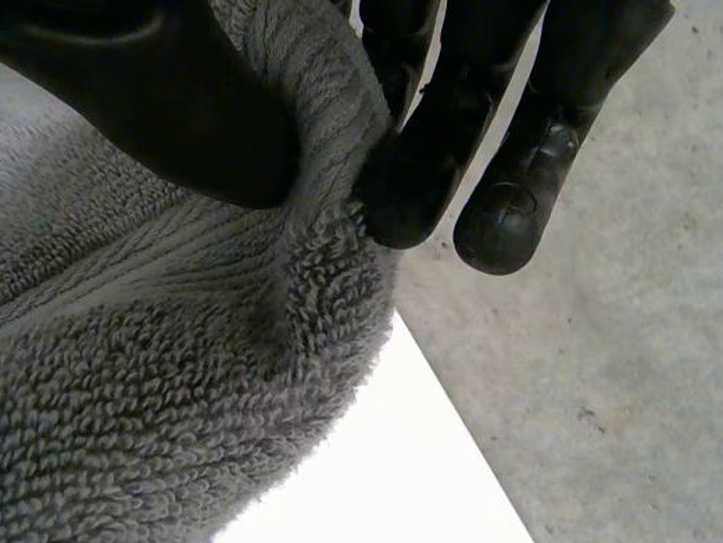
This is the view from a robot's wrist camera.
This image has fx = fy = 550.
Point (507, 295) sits 52.8 centimetres from the camera.
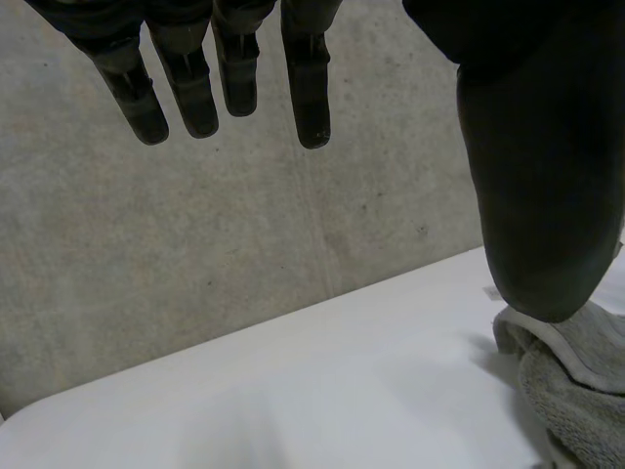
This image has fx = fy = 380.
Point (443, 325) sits 55.9 centimetres from the camera.
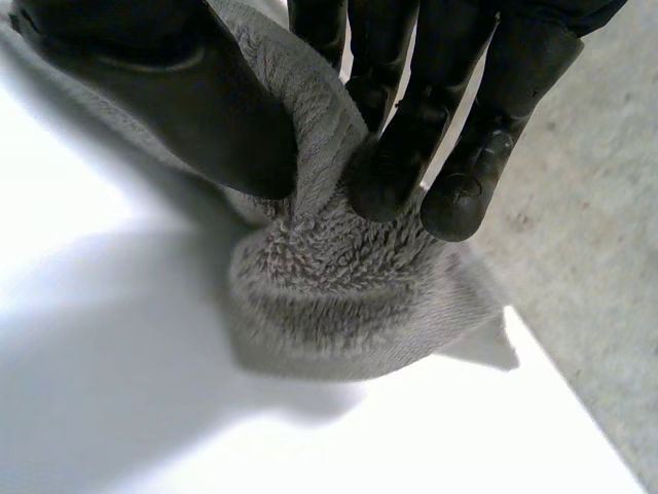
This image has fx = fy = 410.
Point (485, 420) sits 32.8 centimetres from the camera.
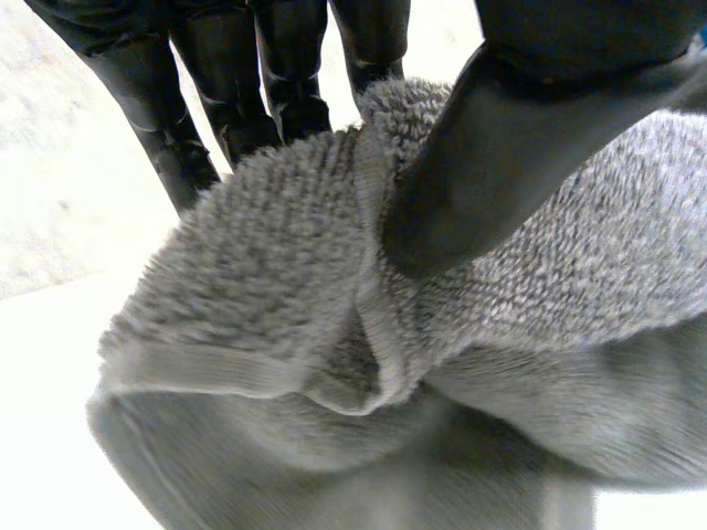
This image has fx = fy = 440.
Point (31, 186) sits 50.9 centimetres from the camera.
